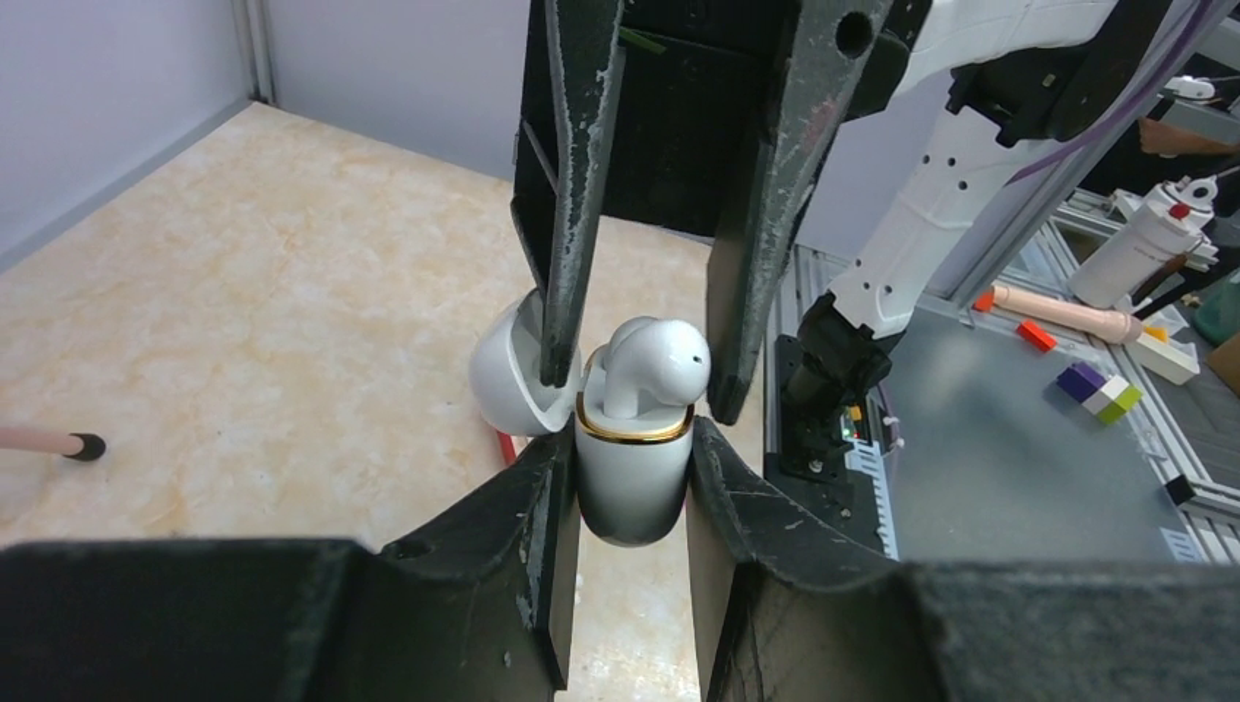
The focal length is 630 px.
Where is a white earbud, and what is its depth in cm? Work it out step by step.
Location: (660, 354)
Edges: (606, 370), (709, 370)
Span in pixels = 709 - 606 = 103 px
Actual span ≈ 1.8 cm
Depth = focal length * actual span / span in pixels = 630 * 1.8 / 103 = 11.0 cm
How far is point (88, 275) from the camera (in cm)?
56.7
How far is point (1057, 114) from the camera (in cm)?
40.5
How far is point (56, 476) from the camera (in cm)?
44.5
